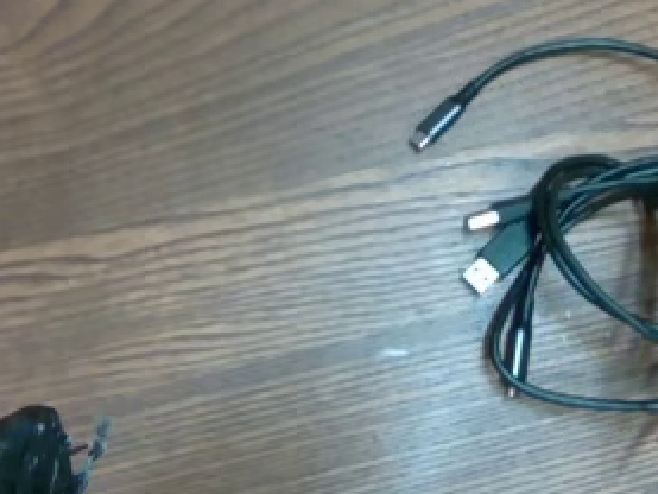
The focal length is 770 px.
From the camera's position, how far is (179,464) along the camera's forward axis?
33.3cm

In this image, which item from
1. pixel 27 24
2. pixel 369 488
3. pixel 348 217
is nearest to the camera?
pixel 369 488

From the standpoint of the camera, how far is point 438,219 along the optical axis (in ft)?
1.147

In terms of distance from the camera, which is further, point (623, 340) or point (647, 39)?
point (647, 39)

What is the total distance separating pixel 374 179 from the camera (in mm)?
356

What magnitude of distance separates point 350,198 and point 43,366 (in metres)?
0.144

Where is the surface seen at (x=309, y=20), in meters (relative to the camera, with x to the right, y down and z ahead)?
(-0.009, -0.111, 0.375)

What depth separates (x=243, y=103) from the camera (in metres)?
0.367

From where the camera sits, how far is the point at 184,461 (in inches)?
13.09

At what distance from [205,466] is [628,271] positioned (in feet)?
0.656

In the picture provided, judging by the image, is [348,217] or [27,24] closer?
[348,217]

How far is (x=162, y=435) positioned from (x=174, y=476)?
0.017m

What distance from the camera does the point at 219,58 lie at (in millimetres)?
373

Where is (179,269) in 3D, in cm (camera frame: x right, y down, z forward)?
(-6.3, 0.9, 35.1)

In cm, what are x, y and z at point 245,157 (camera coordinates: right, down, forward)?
(-3.7, -4.1, 36.1)

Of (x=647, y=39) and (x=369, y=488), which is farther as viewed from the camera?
(x=647, y=39)

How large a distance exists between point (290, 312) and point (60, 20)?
0.179 meters

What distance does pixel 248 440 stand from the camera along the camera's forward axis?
333mm

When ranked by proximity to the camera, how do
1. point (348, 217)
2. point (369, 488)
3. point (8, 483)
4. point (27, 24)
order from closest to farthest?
point (8, 483) < point (369, 488) < point (348, 217) < point (27, 24)

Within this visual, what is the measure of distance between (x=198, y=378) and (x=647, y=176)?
215 millimetres

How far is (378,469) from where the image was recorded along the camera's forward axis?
1.074 feet

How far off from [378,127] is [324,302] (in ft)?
0.281

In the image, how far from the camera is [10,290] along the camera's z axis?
352mm
